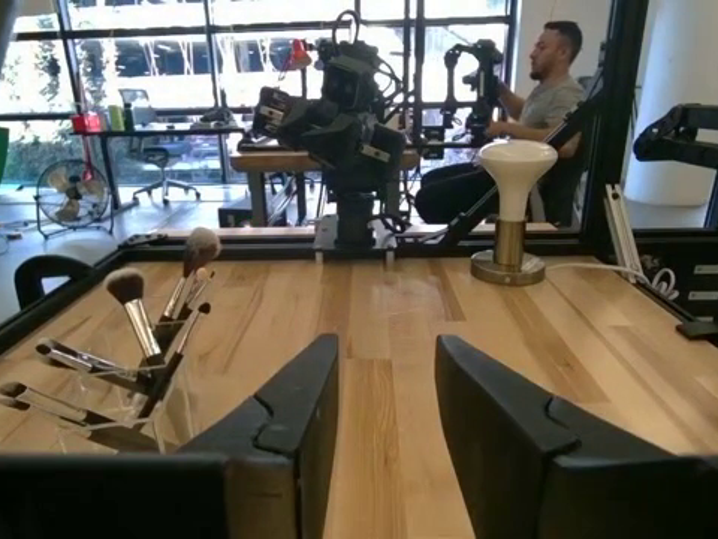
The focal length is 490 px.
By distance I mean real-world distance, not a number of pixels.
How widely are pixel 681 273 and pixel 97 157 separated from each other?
4043 mm

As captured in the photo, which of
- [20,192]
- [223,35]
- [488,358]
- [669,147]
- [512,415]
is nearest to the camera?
[512,415]

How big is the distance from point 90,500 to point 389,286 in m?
0.608

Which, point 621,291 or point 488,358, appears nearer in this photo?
point 488,358

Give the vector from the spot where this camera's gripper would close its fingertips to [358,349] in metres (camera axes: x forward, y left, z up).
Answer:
(0.382, 0.008, -0.061)

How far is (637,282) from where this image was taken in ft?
2.062

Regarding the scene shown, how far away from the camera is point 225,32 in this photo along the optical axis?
3493 millimetres

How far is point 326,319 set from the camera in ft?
1.823

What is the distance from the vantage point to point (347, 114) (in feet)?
1.919

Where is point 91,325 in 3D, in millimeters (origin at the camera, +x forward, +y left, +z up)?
(545, 307, -64)

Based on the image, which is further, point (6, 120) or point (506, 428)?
point (6, 120)

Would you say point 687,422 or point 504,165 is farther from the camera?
point 504,165

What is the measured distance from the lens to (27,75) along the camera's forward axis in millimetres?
3640

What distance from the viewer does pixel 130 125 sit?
12.106 ft

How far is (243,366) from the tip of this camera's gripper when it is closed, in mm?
382

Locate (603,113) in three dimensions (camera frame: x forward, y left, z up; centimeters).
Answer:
(66.7, -33.2, 21.2)

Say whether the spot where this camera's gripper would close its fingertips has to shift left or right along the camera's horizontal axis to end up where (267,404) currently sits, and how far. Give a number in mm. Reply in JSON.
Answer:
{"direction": "left", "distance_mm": 21}

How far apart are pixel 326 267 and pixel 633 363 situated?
0.409m

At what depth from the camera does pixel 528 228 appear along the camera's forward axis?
802 mm

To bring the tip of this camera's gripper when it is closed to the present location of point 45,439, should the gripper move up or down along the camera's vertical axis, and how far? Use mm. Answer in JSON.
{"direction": "down", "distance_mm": 112}

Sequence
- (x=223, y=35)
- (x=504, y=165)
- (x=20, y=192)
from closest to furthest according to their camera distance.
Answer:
(x=504, y=165)
(x=223, y=35)
(x=20, y=192)

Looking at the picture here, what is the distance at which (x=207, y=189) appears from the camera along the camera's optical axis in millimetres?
3803

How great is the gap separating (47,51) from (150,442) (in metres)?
4.340

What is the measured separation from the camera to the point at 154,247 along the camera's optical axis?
76.6 cm

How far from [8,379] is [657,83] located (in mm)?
4119

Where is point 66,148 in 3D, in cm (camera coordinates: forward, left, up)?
(376.6, 231.9, 95.5)

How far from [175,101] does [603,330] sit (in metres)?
3.783
